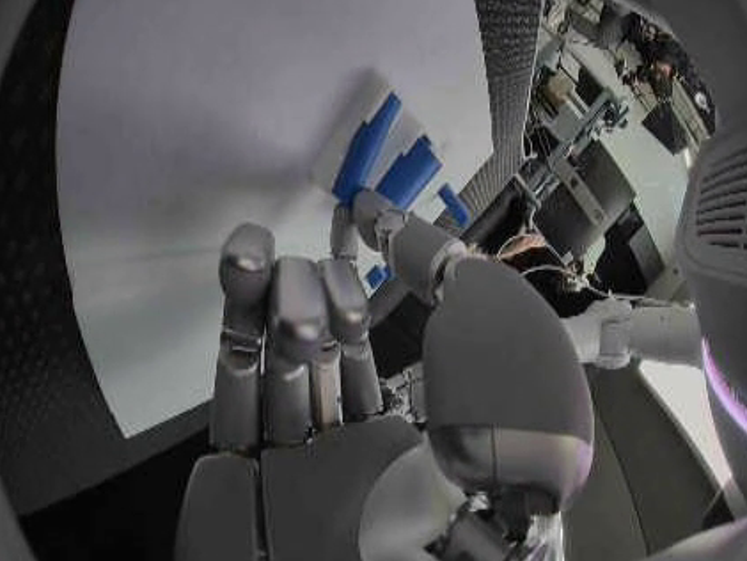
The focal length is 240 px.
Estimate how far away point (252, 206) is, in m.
0.109
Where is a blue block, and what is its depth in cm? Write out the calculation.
Position in the image: (414, 169)
Edges: (395, 159), (426, 183)
Size in pixels = √((426 - 395)² + (183 - 159)²) = 39 px
Real size ≈ 2.2 cm
Distance = focal length × real size / size in pixels = 240 × 2.2 / 39 = 13.5 cm
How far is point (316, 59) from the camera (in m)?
0.077
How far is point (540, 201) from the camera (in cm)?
104.0
